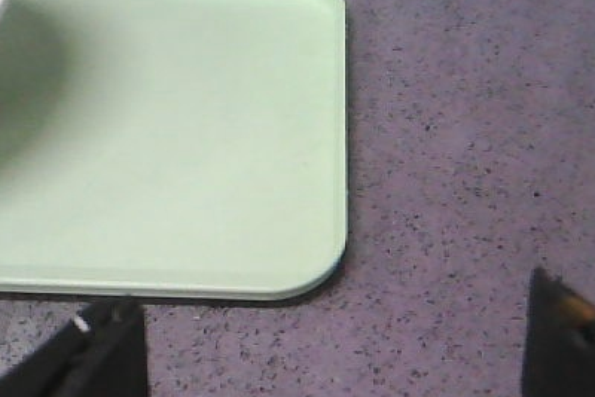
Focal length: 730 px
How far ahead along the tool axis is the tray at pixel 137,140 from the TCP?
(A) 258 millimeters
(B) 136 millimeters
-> A
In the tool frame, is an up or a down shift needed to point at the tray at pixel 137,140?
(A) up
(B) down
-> B
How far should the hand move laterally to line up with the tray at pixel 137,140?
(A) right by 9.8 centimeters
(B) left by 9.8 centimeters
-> B
